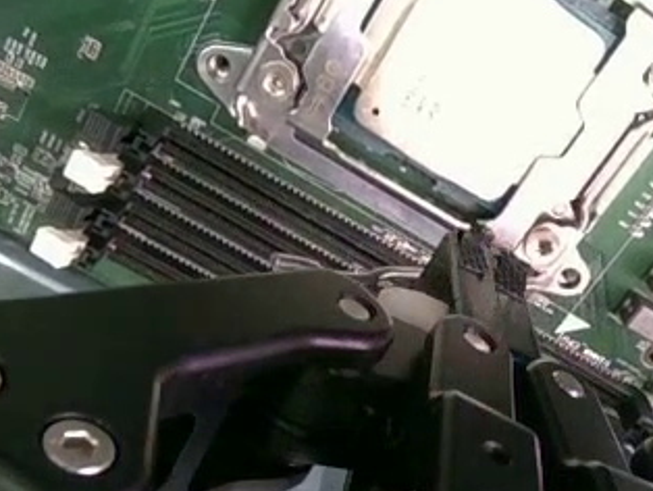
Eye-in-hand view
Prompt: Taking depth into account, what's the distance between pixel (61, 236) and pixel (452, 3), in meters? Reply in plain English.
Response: Looks like 0.097 m.

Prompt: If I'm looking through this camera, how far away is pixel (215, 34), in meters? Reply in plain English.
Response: Its depth is about 0.183 m.

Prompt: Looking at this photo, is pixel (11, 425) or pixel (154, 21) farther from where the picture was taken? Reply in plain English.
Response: Pixel (154, 21) is deeper.

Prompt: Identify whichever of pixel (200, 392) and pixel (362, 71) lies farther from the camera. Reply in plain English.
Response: The more distant is pixel (362, 71).

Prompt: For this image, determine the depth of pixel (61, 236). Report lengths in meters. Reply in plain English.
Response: About 0.187 m.

